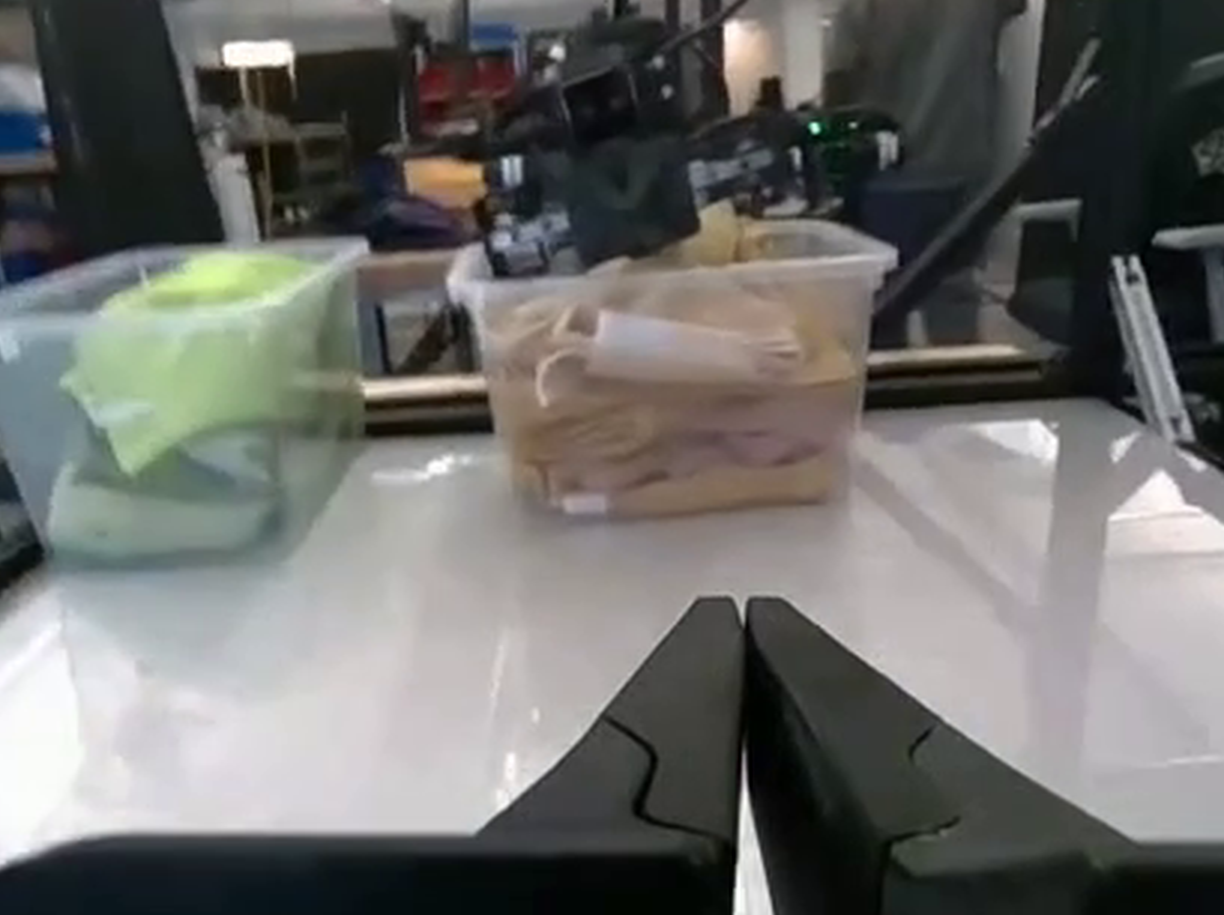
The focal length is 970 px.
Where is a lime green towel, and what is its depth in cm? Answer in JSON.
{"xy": [196, 345], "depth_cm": 51.2}
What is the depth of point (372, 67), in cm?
383.1
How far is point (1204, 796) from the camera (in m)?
0.338
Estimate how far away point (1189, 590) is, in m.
0.471
